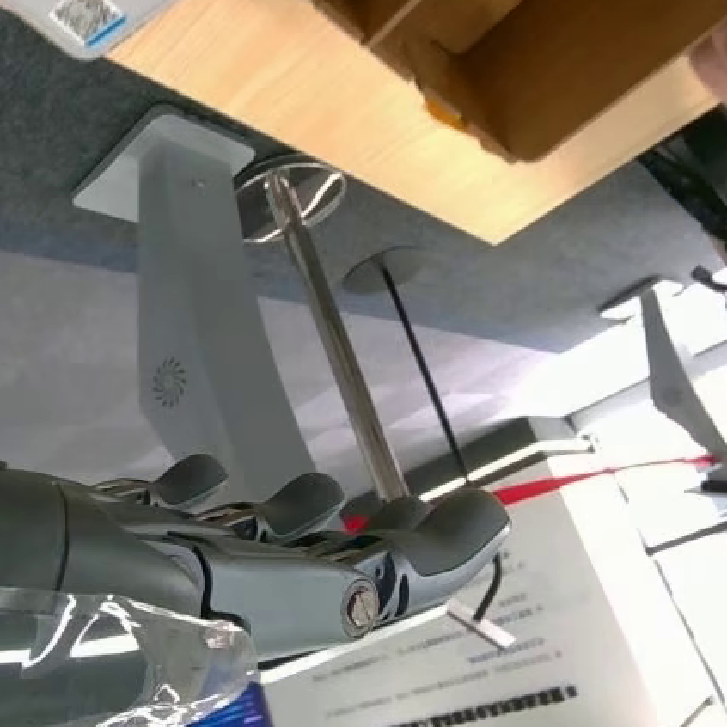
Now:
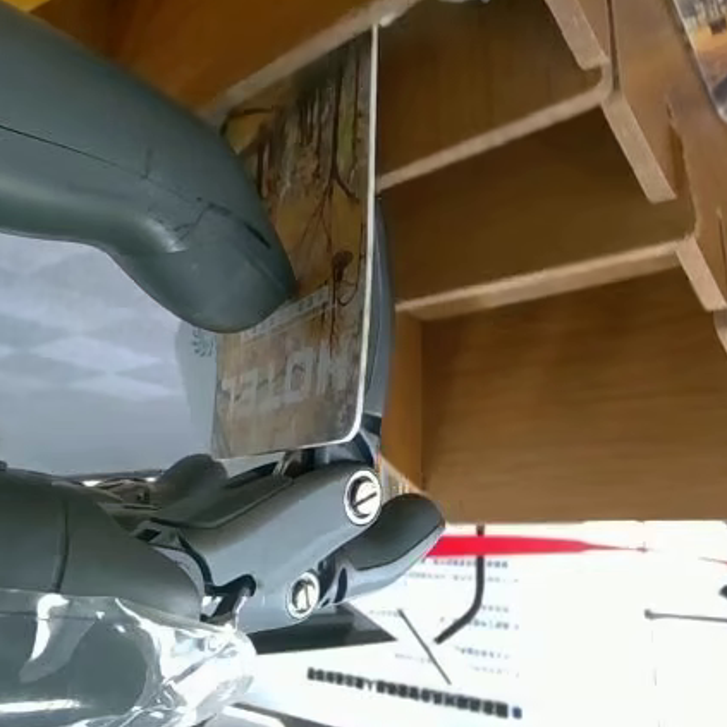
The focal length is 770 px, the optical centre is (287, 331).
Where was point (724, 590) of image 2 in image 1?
[704, 485]
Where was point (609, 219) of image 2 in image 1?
out of view
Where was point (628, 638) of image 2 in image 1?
[640, 578]
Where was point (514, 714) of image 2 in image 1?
[569, 693]
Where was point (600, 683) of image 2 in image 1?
[633, 630]
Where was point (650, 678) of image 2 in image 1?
[674, 607]
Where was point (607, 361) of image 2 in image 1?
[569, 8]
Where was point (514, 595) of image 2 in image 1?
[524, 580]
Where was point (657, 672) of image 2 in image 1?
[677, 600]
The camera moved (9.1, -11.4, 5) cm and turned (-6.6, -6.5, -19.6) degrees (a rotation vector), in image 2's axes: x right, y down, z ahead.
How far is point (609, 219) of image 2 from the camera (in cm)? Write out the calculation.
In image 1: out of view, so can't triangulate
Depth by eye ≈ 12.9 cm
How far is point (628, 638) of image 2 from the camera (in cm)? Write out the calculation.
In image 1: (640, 578)
Lens distortion: small
With the camera's turn undone = (640, 578) rotated by (6.6, 6.5, 19.6) degrees = (641, 614)
Shift in y = 614 - 638 = -24 px
Pixels from centre = 614 - 331 = 283 px
Depth = (focal length * move down - pixels from centre * move ahead) / shift = (770 * (-11.4) - 283 * 5) / (-24) = (-8778 - 1415) / (-24) = -10193 / (-24) = 424.7 cm
